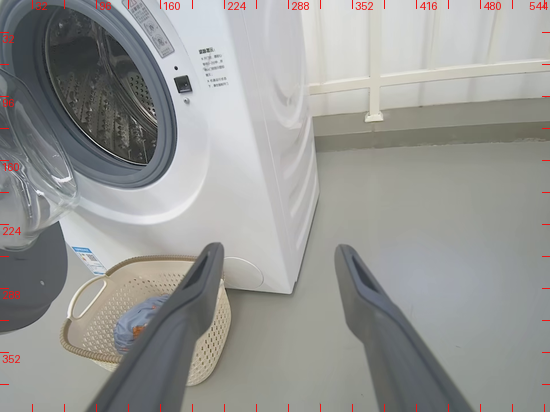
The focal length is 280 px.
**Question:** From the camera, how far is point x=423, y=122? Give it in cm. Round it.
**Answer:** 104

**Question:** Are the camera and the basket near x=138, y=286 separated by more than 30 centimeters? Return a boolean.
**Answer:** True

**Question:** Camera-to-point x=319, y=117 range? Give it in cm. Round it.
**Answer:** 121

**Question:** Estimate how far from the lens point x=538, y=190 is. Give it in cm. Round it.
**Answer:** 72

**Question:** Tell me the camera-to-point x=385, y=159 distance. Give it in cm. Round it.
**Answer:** 102

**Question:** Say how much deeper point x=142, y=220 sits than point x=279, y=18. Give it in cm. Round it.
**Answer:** 10

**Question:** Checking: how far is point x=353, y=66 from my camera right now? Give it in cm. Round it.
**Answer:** 105

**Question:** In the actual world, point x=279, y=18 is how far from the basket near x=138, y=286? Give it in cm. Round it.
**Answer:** 62

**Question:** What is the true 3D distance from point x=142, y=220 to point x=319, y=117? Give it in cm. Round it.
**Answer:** 89

